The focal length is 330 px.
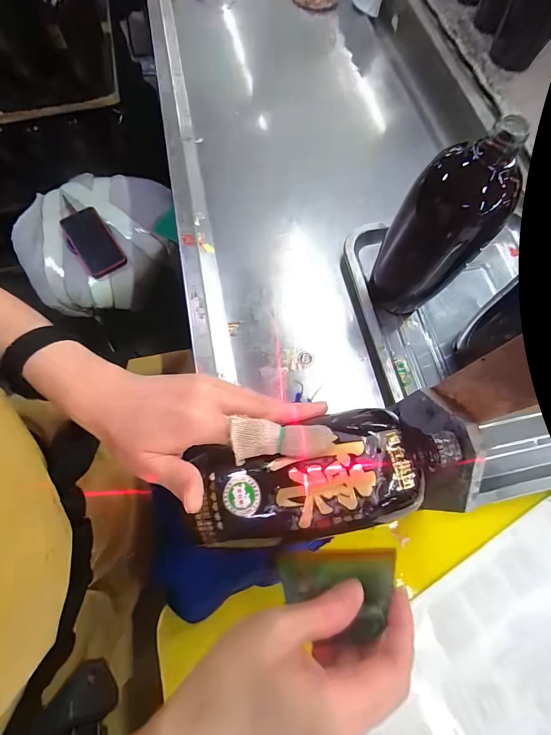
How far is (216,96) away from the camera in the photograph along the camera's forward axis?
0.938 metres

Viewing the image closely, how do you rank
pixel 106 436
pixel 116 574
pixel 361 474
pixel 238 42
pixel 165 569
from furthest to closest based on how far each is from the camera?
pixel 238 42
pixel 116 574
pixel 165 569
pixel 106 436
pixel 361 474

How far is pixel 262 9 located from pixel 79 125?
0.508 metres

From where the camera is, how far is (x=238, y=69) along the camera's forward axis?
86.2cm

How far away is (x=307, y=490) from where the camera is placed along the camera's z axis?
0.217 meters

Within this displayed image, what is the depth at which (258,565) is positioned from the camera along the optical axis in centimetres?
27.3

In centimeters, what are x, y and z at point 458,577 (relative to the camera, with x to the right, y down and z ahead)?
(16.9, 19.3, 30.7)

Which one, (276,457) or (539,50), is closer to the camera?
(276,457)

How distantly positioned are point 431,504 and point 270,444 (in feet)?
0.579

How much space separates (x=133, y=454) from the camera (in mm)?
229

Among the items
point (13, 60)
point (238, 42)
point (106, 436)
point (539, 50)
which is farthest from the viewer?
point (238, 42)

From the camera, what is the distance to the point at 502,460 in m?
0.354

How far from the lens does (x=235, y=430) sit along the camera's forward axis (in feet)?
0.719

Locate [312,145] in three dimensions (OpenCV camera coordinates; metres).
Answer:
(0.117, -0.701, 1.051)

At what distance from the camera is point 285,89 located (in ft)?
2.975

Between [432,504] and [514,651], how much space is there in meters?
0.141

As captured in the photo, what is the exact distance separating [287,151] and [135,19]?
2.897 ft

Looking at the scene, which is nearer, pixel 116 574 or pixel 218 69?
pixel 116 574

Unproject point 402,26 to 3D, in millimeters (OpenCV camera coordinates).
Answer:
(266, -713, 697)

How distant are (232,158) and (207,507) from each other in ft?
4.003

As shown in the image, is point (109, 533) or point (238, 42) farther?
point (238, 42)

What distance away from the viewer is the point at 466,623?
295 millimetres

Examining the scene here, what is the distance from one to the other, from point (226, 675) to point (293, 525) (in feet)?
0.280
